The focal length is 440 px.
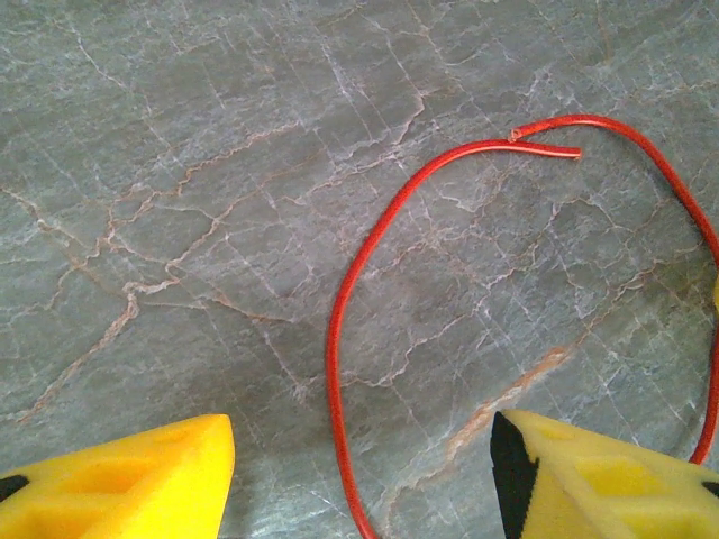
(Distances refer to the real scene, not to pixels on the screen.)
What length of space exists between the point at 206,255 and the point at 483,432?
100 mm

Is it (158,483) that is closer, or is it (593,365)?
(158,483)

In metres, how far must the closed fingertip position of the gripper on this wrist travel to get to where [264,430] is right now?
0.04

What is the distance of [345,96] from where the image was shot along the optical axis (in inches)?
5.46

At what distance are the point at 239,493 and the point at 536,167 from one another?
138mm

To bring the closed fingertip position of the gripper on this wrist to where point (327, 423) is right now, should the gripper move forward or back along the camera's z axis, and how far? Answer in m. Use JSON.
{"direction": "forward", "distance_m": 0.034}

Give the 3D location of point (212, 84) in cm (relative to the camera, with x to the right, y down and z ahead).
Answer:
(-4.2, -5.5, 13.0)

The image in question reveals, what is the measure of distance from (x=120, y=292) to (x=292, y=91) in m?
0.08

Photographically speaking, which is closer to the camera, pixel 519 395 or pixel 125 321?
pixel 125 321

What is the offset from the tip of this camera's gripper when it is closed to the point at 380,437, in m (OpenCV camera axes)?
(0.007, 0.015, 0.037)

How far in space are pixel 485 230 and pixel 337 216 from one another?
49 millimetres

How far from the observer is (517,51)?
0.505 feet

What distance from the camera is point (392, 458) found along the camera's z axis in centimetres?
13.1

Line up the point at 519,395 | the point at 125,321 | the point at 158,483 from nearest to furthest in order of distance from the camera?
the point at 158,483 → the point at 125,321 → the point at 519,395

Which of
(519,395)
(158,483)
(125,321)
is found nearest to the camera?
(158,483)

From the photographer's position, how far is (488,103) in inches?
5.87

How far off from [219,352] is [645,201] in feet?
0.51

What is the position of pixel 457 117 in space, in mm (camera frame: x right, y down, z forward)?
(34, -51, 146)

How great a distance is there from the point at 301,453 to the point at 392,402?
0.03 m

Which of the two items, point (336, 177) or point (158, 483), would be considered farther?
point (336, 177)

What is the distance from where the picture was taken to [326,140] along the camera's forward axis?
0.445 ft

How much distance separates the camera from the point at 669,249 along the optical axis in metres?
0.16

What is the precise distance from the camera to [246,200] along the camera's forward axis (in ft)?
0.42

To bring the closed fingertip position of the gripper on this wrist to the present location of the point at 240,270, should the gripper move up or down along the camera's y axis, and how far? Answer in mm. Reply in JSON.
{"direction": "up", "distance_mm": 35}

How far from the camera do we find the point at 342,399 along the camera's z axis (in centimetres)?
12.9

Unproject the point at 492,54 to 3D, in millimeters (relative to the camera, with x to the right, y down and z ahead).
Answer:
(48, -75, 152)

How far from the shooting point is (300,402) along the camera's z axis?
0.416ft
